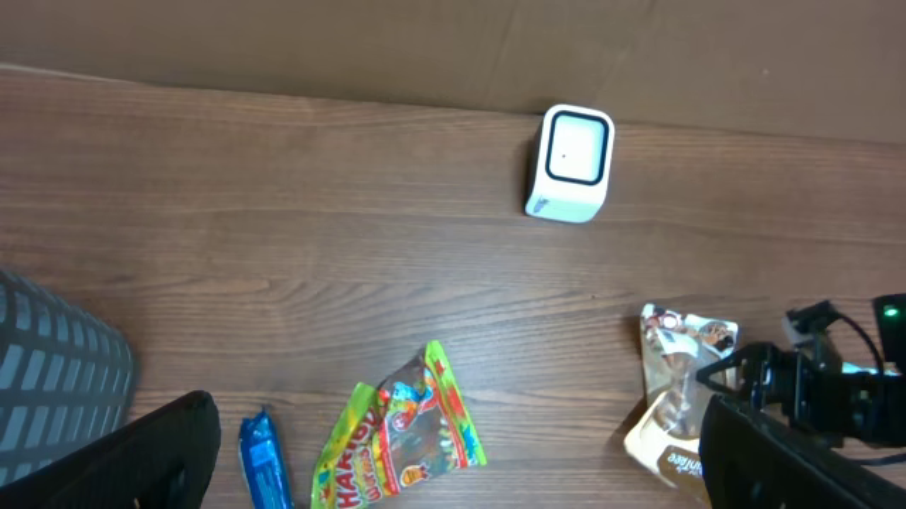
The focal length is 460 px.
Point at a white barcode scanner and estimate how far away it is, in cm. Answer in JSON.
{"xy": [571, 161], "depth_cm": 55.0}
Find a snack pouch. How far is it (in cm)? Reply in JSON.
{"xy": [404, 437], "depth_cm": 44.5}
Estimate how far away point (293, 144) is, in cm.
58.2
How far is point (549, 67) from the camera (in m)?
0.574
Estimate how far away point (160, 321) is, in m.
0.493
